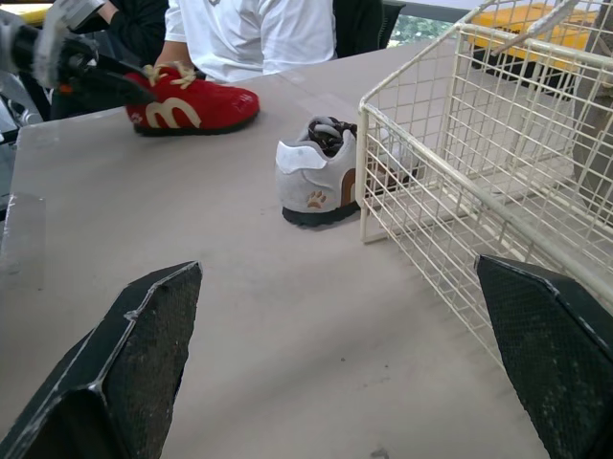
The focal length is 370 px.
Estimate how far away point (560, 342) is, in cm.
6.8
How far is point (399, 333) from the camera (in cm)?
20.9
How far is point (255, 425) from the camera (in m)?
0.17
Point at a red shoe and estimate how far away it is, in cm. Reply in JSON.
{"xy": [192, 105], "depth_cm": 43.1}
